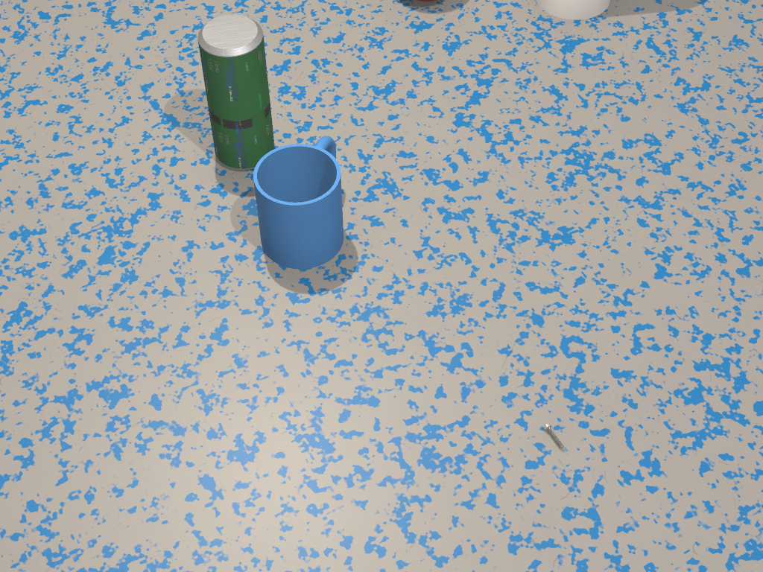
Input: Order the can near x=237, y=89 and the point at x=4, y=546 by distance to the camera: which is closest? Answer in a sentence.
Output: The point at x=4, y=546 is nearer.
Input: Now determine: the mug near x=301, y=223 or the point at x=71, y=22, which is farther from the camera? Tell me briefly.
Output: Looks like the point at x=71, y=22.
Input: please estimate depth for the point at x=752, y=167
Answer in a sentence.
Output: It's 1.075 m away.
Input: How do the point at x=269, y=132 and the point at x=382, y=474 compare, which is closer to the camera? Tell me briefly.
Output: the point at x=382, y=474
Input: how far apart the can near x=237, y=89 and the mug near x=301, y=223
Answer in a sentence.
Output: It comes to 0.132 m.
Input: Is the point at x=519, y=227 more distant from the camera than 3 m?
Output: no
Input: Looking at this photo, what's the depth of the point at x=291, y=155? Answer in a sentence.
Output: The depth is 0.994 m.
